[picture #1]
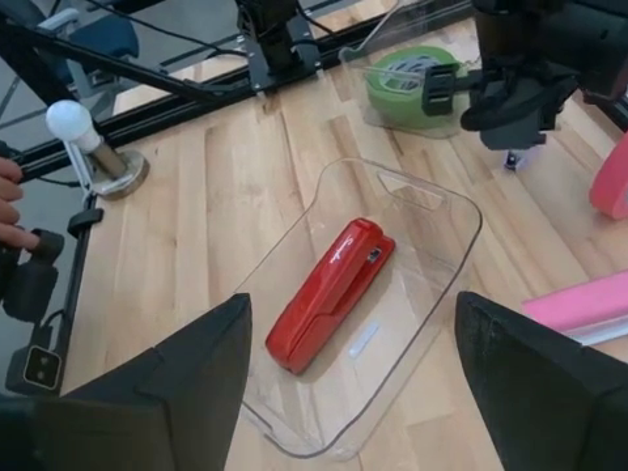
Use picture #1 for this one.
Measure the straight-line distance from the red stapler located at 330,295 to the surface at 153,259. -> 29.1 centimeters
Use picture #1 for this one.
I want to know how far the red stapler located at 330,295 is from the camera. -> 41.5 centimeters
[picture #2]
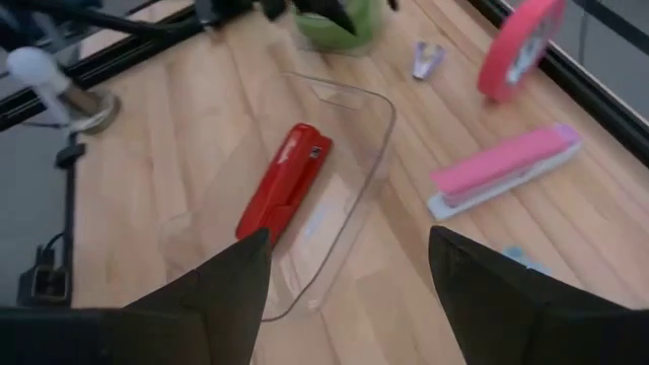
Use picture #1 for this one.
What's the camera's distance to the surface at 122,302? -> 55.6 centimeters
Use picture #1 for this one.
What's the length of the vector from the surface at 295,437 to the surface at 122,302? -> 30.0 centimeters
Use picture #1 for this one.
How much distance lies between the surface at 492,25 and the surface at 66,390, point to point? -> 58.2 centimeters
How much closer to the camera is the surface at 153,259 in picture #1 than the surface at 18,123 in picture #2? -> 11.3 centimeters
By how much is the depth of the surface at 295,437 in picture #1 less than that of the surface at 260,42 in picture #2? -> 21.1 centimeters
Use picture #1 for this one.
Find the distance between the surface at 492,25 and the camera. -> 32.8 centimeters
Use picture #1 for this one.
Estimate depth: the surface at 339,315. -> 43.3 centimeters
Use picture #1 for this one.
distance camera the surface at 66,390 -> 50.1 centimeters
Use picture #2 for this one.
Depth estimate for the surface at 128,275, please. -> 45.7 centimeters
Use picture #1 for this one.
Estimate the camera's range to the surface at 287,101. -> 70.9 centimeters
